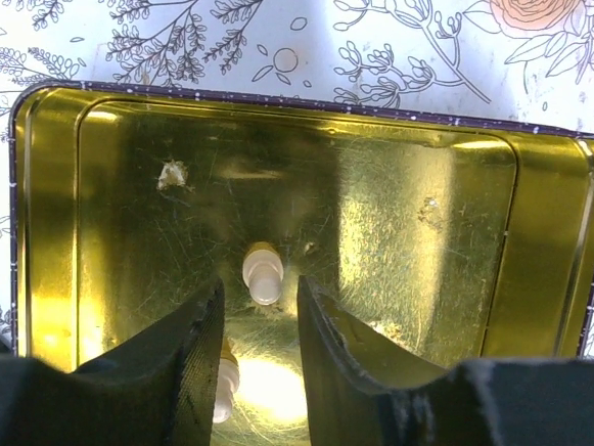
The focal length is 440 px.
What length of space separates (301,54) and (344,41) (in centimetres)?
1.7

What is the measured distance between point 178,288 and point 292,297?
46 mm

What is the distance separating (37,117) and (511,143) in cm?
16.4

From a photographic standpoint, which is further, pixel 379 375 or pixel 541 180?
pixel 541 180

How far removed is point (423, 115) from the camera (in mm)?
122

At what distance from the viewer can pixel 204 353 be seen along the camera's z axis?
0.097 m

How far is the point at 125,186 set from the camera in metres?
0.164

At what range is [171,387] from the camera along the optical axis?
0.212 ft

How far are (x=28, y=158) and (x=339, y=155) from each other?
0.106 m

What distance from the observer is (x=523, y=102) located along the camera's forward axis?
0.180 meters

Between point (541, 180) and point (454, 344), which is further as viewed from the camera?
point (454, 344)

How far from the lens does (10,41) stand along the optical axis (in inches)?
6.12

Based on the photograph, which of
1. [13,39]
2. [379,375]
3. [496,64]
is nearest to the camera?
[379,375]

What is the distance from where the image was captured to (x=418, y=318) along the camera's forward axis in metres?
0.187

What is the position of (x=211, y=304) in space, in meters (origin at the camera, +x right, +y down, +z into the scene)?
(-0.022, 0.021, 0.112)

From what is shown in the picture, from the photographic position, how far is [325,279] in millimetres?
180

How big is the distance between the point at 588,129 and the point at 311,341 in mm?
151

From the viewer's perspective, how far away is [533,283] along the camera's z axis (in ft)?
0.543

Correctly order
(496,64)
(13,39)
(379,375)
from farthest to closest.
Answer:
1. (496,64)
2. (13,39)
3. (379,375)

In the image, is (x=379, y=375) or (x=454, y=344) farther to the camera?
(x=454, y=344)

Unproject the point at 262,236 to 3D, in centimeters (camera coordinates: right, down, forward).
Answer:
(-1.4, 0.6, 17.4)

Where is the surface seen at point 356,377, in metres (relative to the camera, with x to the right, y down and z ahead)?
(0.009, 0.023, 0.066)

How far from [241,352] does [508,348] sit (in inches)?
4.16
